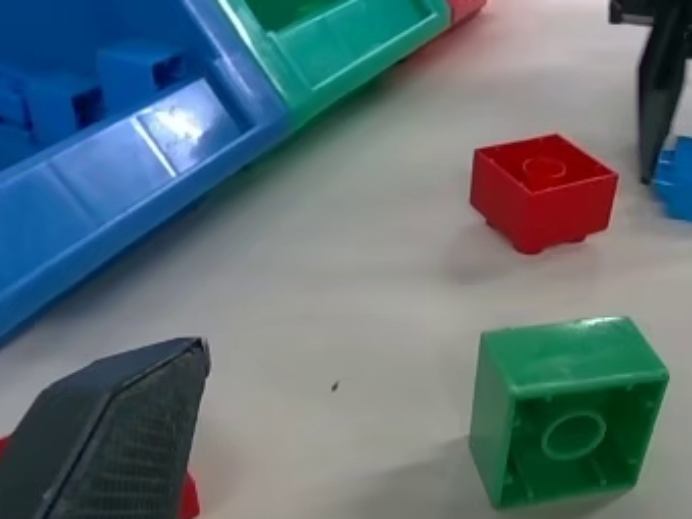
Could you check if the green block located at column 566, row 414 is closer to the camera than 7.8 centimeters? No.
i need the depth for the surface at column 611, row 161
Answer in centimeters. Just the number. 28.7
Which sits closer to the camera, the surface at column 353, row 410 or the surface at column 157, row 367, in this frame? surface at column 157, row 367
